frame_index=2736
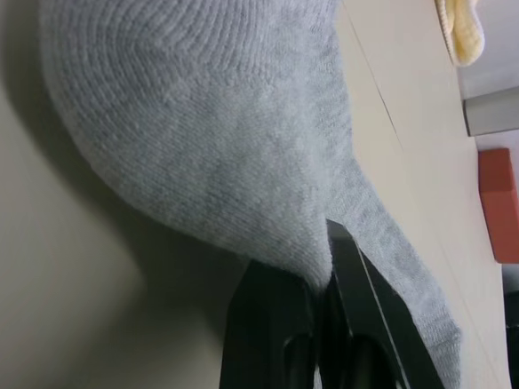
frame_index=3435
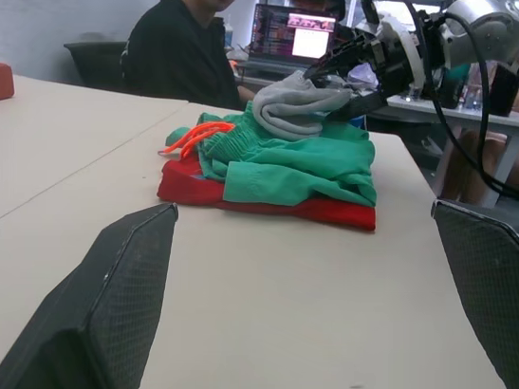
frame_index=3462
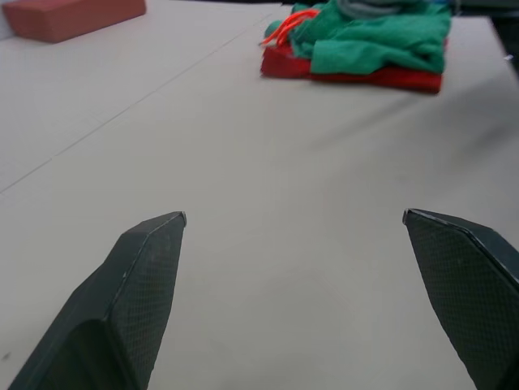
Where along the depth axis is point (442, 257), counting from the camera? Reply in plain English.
8.0 centimeters or so.
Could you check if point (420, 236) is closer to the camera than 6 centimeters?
No
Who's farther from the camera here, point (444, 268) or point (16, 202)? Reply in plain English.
That would be point (16, 202).
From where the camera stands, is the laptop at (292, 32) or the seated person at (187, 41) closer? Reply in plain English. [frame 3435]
It looks like the seated person is nearer.
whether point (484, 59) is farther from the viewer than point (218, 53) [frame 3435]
No
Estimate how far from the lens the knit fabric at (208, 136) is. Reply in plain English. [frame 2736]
Its depth is about 6.0 centimeters.
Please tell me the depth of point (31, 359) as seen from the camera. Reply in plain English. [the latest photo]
That's 5.2 centimeters.
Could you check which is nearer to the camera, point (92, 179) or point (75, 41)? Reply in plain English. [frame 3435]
Point (92, 179) is nearer.
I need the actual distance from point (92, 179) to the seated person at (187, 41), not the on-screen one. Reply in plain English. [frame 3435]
About 64.2 centimeters.
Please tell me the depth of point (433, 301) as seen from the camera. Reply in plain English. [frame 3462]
It's 8.4 centimeters away.
